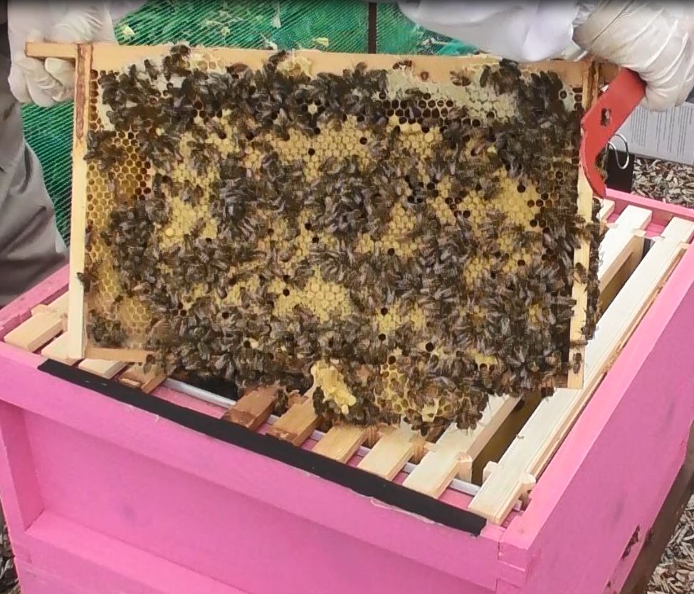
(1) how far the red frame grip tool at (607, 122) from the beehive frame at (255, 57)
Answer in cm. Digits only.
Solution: 24.7
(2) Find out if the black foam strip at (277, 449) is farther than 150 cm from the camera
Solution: Nope
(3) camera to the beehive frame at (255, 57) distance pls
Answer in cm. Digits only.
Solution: 89.6
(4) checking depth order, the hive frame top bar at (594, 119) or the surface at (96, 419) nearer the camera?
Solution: hive frame top bar at (594, 119)
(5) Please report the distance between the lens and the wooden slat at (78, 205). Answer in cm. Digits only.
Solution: 93.9
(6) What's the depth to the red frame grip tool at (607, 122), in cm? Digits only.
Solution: 85.3
